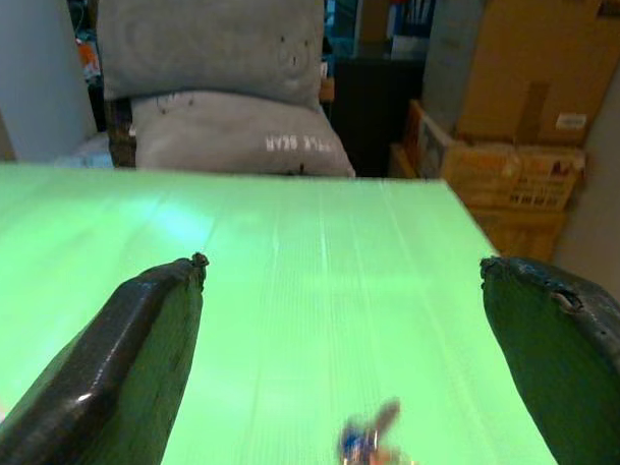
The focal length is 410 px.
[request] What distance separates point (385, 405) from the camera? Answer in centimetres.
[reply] 23.0 cm
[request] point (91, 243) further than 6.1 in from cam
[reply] yep
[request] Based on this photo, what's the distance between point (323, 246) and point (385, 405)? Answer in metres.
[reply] 0.167 m
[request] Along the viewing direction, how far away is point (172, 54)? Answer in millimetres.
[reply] 761 mm
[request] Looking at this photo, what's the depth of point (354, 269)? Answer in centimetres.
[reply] 34.3 cm
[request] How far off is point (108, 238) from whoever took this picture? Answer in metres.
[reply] 0.363 m
